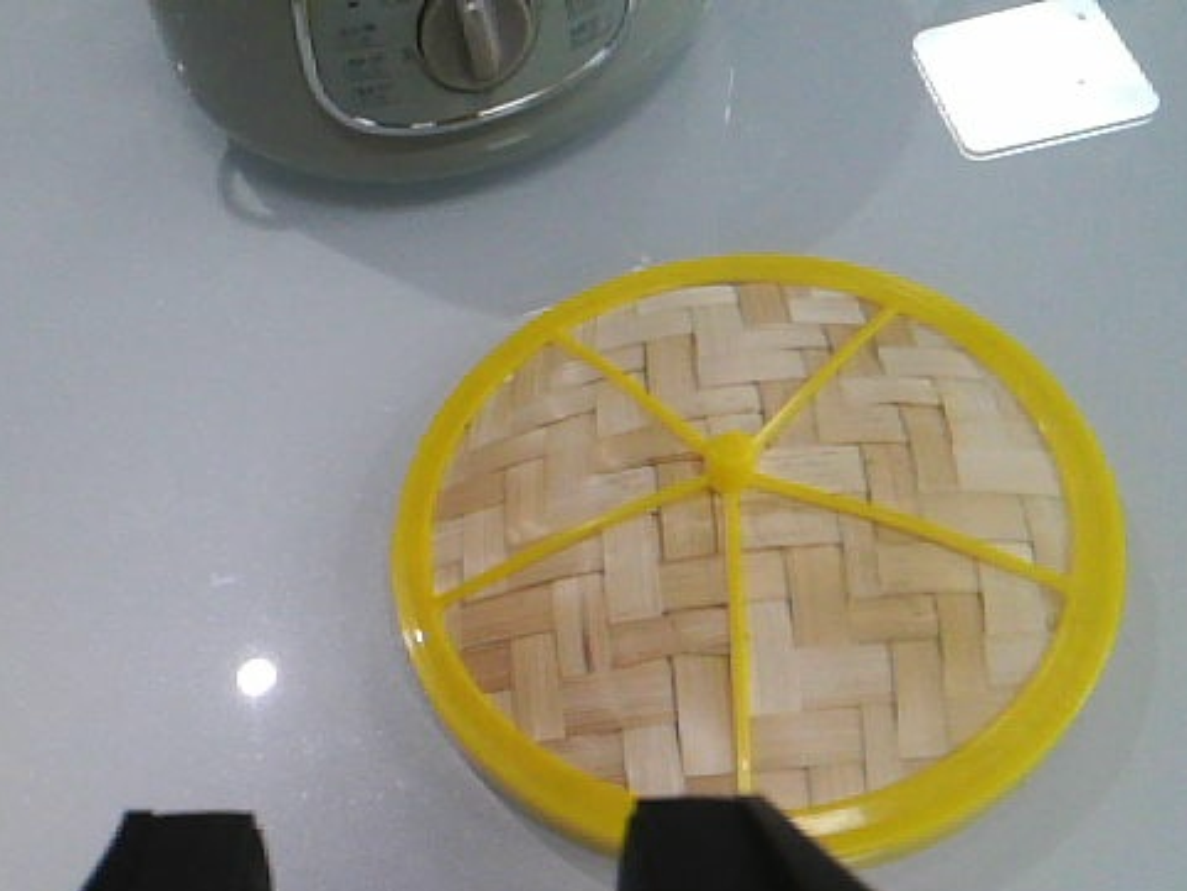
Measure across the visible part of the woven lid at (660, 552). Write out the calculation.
Actual span ~ 21.7 cm
Endpoints: (393, 540), (1125, 575)
Apparent span = sqrt((1125 - 393)**2 + (575 - 540)**2) = 733 px
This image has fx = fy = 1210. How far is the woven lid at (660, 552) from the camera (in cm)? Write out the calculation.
Depth = focal length * actual span / apparent span = 1210 * 21.7 / 733 = 35.8 cm
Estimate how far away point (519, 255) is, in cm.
49.2
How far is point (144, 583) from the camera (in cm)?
44.4
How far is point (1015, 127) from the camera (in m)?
0.472
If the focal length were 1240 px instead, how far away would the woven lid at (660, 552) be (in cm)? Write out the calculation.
Depth = focal length * actual span / apparent span = 1240 * 21.7 / 733 = 36.7 cm
